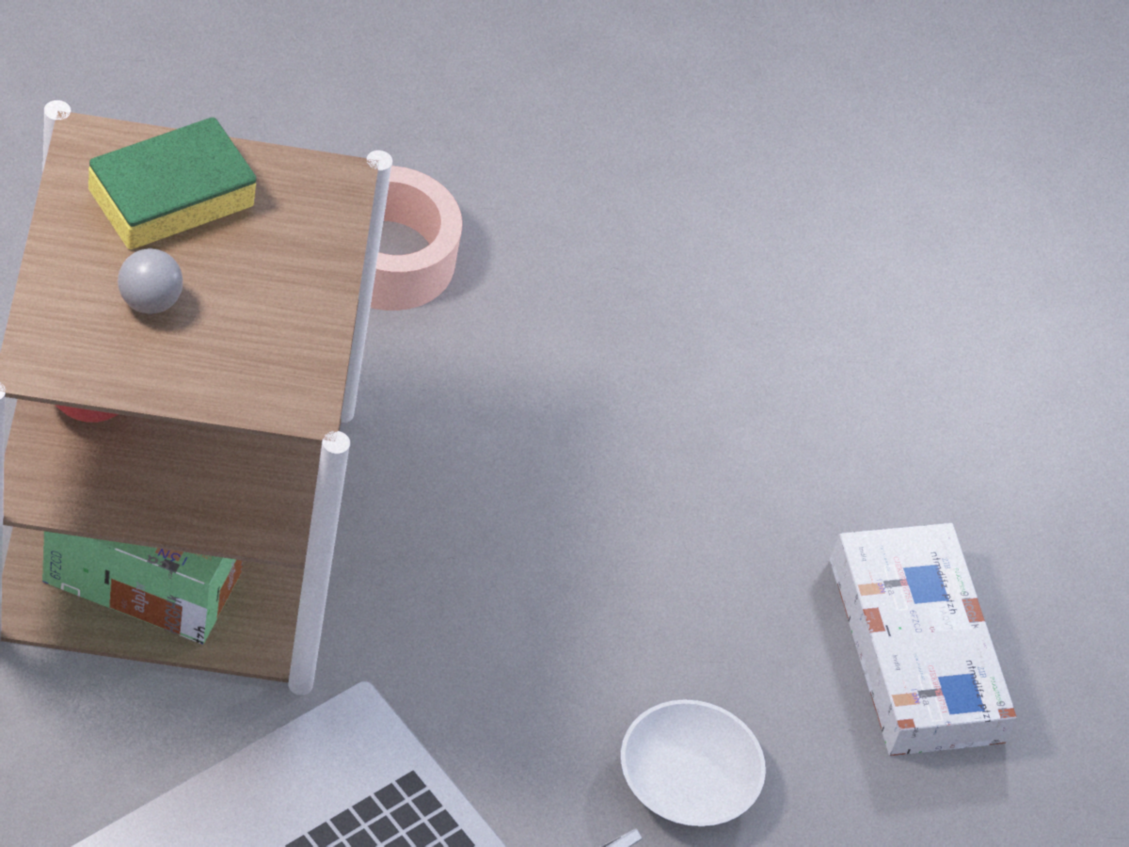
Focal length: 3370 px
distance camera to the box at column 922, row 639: 2.5 metres
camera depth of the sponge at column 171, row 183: 2.3 metres
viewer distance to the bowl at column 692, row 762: 2.4 metres
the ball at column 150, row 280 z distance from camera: 2.2 metres
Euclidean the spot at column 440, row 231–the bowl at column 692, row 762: 0.5 metres
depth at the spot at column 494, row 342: 2.6 metres
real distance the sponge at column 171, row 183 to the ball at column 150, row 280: 0.1 metres
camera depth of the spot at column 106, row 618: 2.4 metres
